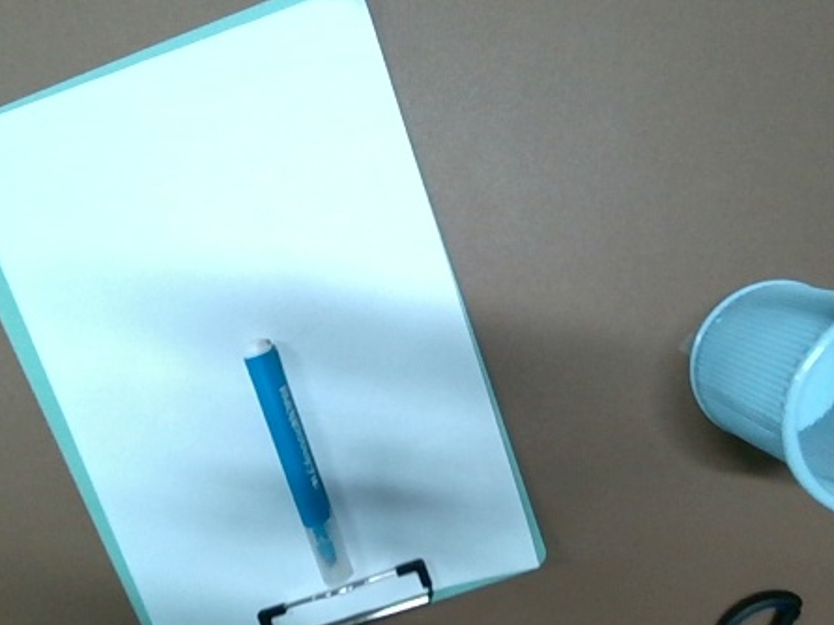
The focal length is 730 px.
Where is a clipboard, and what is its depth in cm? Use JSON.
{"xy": [122, 257], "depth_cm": 35.6}
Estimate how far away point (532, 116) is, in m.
0.342
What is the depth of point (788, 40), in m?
0.334
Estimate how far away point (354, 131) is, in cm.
34.3
